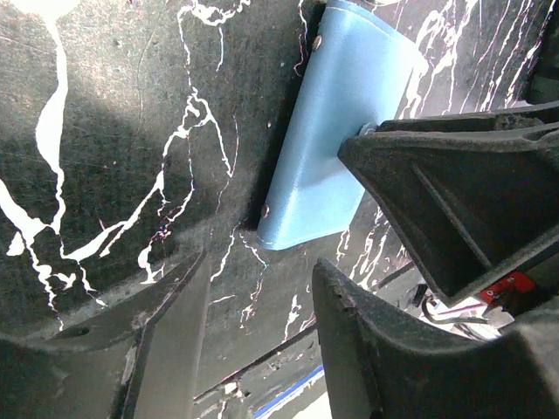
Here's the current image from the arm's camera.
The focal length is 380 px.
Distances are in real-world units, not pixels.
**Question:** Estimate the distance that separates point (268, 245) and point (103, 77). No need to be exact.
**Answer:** Approximately 10 cm.

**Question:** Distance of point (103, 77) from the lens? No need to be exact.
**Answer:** Approximately 10 cm.

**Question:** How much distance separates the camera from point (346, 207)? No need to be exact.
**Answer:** Approximately 21 cm.

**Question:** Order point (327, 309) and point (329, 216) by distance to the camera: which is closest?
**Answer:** Point (327, 309).

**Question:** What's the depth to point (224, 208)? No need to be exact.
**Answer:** Approximately 16 cm.

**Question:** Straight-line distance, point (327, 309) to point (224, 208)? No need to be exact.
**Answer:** Approximately 7 cm.

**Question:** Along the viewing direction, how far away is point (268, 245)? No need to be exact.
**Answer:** Approximately 18 cm.

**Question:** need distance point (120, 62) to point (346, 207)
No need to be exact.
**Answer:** Approximately 14 cm.

